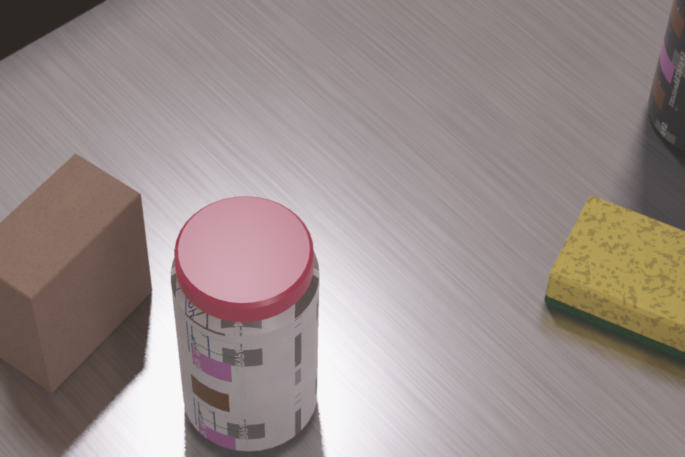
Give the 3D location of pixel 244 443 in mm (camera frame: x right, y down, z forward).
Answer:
(-50, 110, 861)

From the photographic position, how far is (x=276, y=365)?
808 millimetres

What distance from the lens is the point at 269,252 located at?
78.6 centimetres

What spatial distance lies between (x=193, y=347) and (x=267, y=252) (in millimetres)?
62

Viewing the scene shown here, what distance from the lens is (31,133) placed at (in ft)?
3.283

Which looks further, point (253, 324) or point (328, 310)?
point (328, 310)

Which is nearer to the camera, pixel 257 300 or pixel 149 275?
pixel 257 300

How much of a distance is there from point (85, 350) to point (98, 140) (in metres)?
0.153

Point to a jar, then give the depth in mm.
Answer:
(247,322), 781 mm

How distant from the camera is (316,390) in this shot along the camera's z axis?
2.870 feet

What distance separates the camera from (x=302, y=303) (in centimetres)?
79.0

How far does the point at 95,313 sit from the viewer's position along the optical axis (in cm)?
88.8

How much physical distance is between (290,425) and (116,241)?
0.130 metres

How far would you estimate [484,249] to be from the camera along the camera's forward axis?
956 mm

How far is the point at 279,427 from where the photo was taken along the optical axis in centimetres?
85.6

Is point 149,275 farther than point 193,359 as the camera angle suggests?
Yes

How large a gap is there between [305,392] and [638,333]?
192 millimetres

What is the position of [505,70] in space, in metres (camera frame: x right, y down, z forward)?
(0.101, -0.098, 1.039)
